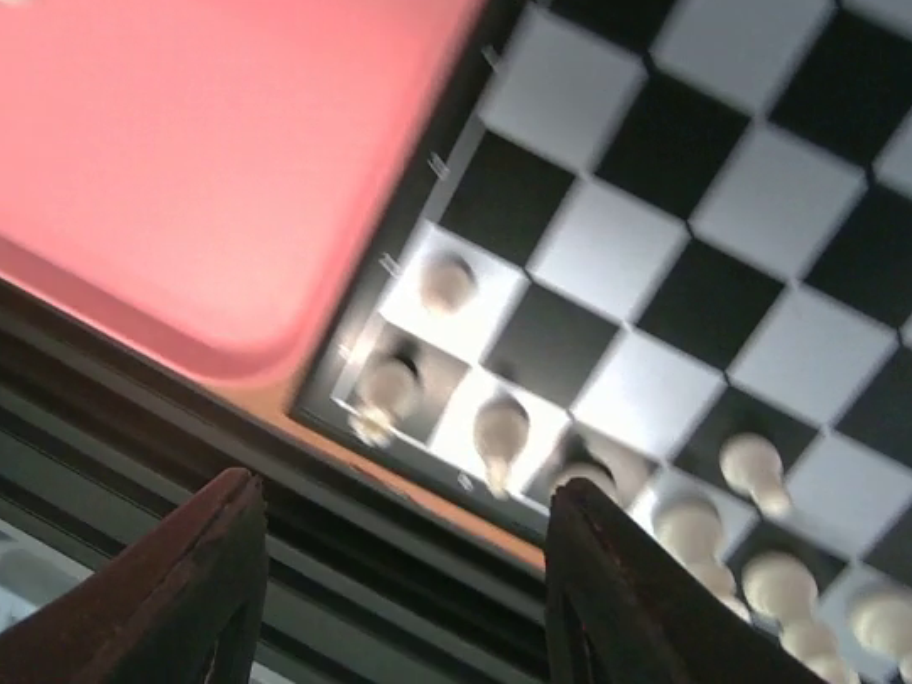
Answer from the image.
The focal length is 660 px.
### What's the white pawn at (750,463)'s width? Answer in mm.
15

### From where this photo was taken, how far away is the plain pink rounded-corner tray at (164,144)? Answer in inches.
8.2

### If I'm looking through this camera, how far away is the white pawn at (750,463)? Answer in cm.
18.2

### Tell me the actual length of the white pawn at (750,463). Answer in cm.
2.5

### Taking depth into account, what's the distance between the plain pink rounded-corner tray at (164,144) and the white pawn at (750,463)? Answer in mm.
197

